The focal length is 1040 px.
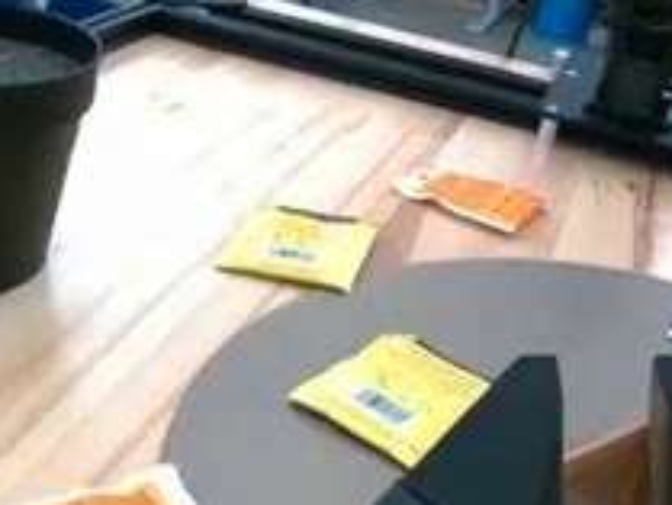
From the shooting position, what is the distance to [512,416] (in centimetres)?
8.7

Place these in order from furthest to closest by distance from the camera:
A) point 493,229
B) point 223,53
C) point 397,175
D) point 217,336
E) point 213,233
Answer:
point 223,53
point 397,175
point 493,229
point 213,233
point 217,336

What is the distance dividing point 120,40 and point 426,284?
0.365m

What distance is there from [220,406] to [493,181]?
11.73 inches

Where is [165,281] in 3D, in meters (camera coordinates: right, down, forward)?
(-0.074, 0.013, 0.486)

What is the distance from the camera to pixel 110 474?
36.6 cm

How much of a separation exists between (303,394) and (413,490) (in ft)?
1.115

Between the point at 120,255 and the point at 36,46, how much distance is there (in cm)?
9.9

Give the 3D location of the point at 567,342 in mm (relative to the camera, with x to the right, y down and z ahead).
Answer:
(110, 43, 484)

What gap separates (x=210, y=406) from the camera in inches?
15.99

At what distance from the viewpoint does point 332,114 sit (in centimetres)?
72.0

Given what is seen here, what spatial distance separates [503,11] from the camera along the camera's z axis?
356.5cm

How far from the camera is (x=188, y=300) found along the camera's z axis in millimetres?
474

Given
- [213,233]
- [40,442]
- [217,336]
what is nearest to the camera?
[40,442]

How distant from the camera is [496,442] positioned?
82mm

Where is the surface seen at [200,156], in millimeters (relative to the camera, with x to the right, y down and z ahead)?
(-75, -56, 622)

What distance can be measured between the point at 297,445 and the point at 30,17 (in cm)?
23.3

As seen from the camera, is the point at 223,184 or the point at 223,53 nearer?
the point at 223,184

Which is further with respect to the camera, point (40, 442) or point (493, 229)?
point (493, 229)

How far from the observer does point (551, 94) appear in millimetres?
759

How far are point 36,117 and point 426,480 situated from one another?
1.201 ft

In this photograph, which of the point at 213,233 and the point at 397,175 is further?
the point at 397,175

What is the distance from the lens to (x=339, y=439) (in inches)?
15.62
